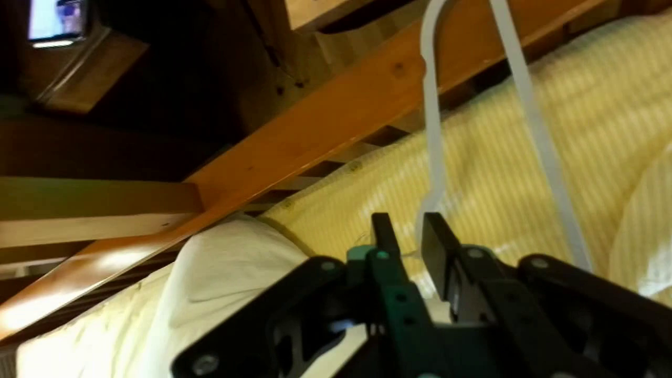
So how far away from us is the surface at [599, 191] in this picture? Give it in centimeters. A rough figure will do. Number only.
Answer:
34
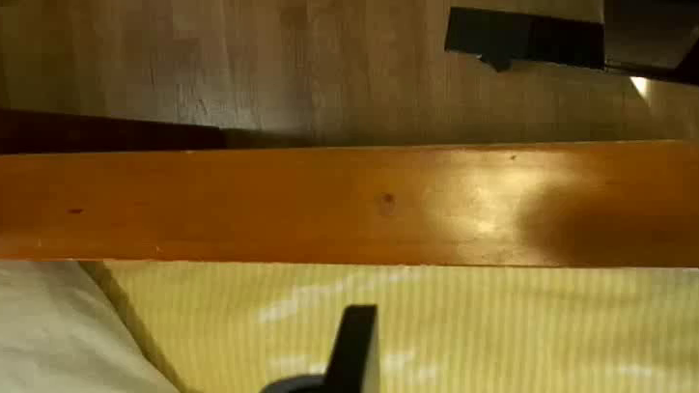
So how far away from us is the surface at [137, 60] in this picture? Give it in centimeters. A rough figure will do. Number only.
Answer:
158
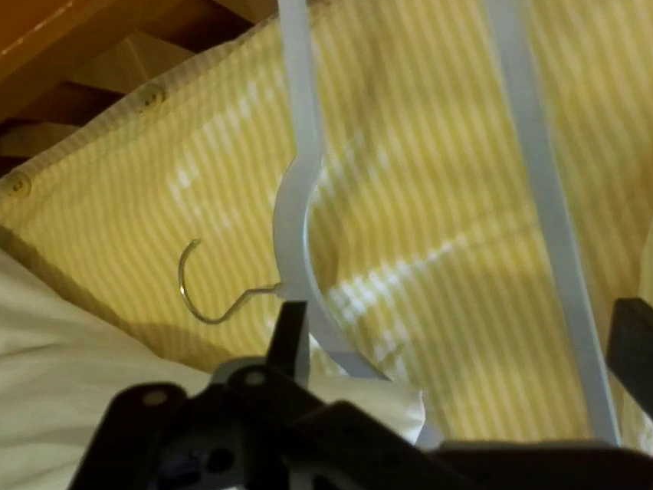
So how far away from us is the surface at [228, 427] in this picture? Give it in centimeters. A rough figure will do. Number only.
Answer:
11
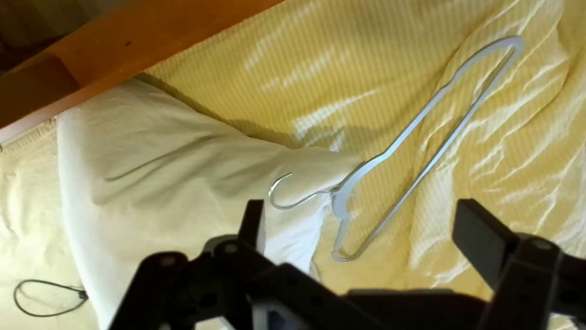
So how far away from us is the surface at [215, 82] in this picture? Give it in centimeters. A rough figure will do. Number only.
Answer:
49
